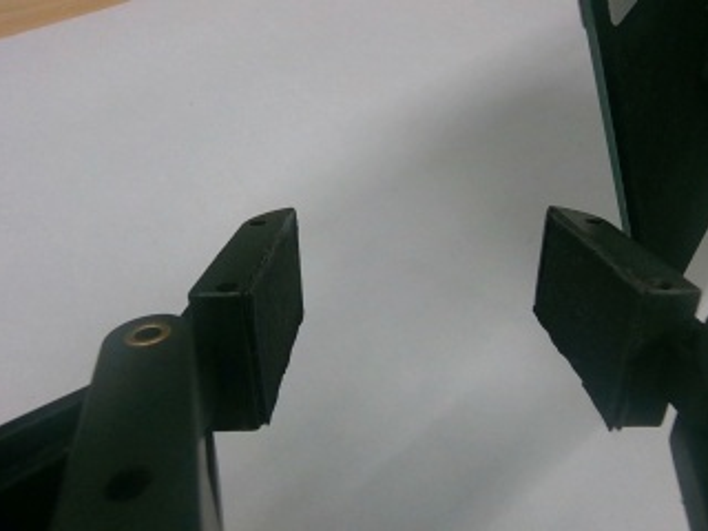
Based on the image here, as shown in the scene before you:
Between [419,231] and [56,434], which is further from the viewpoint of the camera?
[419,231]

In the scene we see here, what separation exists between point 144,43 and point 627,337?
298 mm

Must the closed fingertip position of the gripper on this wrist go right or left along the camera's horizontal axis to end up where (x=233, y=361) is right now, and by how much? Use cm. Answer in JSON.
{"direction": "left", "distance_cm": 3.2}

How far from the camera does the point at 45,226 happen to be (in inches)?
8.15

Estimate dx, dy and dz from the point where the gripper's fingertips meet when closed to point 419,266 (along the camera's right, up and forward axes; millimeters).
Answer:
(14, -5, 88)

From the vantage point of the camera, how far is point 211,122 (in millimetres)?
244

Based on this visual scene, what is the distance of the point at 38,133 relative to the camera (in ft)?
0.78

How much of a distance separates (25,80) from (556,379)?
0.968ft

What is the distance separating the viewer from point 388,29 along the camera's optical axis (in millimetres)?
292

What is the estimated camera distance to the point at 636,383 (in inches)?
3.00

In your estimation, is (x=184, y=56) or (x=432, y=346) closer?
(x=432, y=346)

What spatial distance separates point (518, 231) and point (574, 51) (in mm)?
150

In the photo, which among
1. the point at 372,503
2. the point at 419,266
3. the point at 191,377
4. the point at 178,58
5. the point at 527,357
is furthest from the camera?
the point at 178,58

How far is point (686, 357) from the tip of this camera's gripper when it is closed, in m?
0.06

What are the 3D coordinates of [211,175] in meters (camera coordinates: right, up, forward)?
(-0.064, 0.041, 0.224)

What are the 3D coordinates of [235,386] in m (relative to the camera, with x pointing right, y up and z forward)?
(-0.019, -0.019, 0.079)

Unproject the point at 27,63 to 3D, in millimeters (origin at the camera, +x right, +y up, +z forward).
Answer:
(-175, 109, 270)

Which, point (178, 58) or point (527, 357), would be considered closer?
point (527, 357)

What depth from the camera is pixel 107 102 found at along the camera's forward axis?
25.2cm

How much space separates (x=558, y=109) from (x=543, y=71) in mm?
33

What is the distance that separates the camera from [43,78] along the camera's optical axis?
0.863 ft

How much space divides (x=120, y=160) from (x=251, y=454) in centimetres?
15.1

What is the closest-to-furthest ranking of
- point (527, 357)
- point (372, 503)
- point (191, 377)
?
1. point (191, 377)
2. point (372, 503)
3. point (527, 357)

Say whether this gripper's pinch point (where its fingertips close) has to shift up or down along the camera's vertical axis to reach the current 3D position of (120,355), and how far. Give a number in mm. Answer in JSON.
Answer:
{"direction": "down", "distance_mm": 17}

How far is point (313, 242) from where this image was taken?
0.20m

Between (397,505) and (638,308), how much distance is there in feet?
0.34

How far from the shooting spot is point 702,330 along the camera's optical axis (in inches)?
2.74
